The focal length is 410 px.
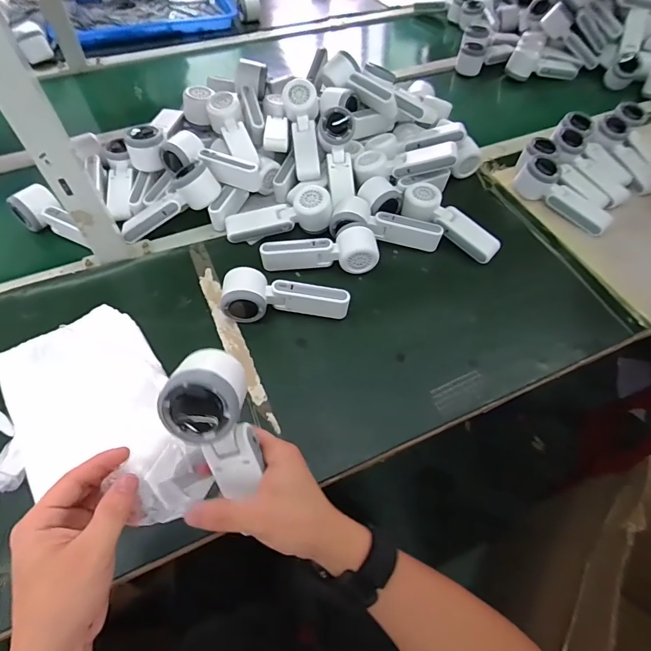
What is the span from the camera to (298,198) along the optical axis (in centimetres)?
62.0

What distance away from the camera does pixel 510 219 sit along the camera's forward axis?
2.249 ft

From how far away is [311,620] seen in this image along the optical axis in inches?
20.02

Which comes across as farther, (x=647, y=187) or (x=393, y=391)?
(x=647, y=187)

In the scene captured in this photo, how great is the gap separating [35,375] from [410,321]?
0.467m

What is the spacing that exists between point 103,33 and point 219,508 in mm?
1204

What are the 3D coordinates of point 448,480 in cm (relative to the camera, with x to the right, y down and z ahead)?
(34.1, 42.9, 113.0)

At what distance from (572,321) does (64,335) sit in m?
0.673

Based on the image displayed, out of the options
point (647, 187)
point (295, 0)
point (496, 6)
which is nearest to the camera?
point (647, 187)

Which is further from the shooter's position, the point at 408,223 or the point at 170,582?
the point at 170,582

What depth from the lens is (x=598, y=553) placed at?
1.862 ft

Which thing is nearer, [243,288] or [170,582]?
[243,288]

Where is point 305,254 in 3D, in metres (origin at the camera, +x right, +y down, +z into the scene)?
(-0.029, -0.104, 0.599)

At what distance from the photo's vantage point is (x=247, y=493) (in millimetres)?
328

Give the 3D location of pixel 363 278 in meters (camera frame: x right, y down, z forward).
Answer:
(0.057, -0.069, 0.604)

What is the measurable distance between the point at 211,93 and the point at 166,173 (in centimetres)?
17.2

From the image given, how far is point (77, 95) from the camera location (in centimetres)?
99.6

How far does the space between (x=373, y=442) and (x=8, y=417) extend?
40.4 centimetres

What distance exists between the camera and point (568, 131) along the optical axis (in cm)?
71.3

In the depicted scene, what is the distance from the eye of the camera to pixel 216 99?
2.272ft

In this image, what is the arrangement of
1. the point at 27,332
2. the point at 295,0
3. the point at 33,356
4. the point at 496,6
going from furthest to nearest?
the point at 295,0 > the point at 496,6 > the point at 27,332 > the point at 33,356

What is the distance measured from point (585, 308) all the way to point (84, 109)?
1170mm

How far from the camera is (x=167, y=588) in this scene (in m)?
0.686
